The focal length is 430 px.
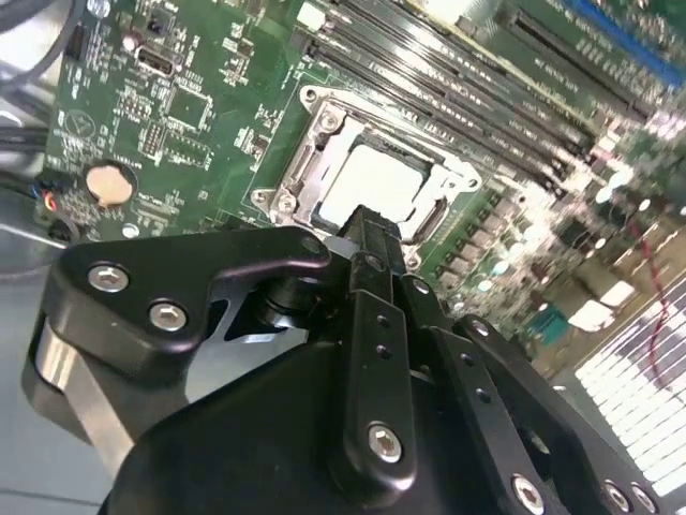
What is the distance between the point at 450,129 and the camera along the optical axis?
0.205 m

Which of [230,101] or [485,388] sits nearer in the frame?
[485,388]

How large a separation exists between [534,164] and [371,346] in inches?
6.93

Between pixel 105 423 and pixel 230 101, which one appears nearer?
pixel 105 423

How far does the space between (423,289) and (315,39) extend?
11.5 cm

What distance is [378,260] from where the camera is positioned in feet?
0.430

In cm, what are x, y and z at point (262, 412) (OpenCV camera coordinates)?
(-1.3, 2.5, 6.8)

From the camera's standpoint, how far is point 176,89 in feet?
0.607

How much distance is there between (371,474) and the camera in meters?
0.059

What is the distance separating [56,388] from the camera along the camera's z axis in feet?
0.251

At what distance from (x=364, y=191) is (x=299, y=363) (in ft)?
0.462

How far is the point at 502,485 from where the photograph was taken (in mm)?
65

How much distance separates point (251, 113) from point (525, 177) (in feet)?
0.472

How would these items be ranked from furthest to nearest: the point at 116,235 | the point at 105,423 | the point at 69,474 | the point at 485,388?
the point at 116,235 > the point at 69,474 > the point at 485,388 > the point at 105,423

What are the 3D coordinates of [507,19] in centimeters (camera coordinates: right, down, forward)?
(7.1, -10.0, 18.0)

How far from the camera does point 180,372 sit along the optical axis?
0.072m

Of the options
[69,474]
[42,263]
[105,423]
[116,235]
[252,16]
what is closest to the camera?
[105,423]

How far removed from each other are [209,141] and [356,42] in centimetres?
8.0

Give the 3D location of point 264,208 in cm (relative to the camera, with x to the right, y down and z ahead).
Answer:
(-4.0, -2.4, 22.0)

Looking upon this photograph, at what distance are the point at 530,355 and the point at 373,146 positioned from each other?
18.1 cm

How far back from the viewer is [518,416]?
0.103 metres

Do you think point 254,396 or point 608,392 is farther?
point 608,392

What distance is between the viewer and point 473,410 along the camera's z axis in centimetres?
7.9
